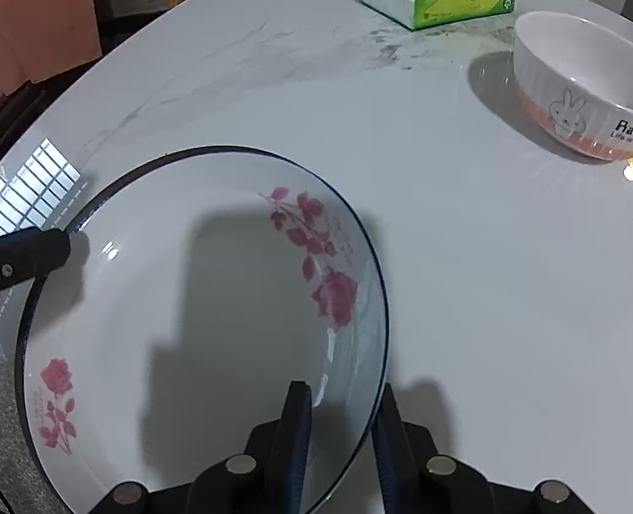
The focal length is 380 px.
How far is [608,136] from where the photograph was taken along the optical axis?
148 millimetres

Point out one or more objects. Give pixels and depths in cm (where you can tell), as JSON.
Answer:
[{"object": "rose plate", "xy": [196, 335], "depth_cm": 16.4}, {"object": "rabbit bowl", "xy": [594, 90]}]

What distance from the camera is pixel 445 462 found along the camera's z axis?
7.1 cm

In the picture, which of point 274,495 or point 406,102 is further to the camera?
point 406,102

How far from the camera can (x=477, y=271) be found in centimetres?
16.8

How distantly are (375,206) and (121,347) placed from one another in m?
0.149

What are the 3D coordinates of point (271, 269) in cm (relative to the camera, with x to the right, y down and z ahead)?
(-2.0, 0.5, 16.4)

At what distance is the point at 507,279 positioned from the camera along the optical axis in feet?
0.537

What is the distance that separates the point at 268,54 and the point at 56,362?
0.930 ft

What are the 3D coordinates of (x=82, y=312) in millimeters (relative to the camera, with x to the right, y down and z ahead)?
(-120, 25, 164)

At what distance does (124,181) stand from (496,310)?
0.191 metres

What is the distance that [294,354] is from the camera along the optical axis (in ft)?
0.485

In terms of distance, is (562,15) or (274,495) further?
(562,15)

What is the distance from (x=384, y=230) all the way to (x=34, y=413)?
0.641 feet

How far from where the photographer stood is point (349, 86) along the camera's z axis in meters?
0.251

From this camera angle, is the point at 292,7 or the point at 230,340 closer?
the point at 230,340

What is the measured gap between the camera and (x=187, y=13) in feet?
1.326

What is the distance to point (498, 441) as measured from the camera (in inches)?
5.11
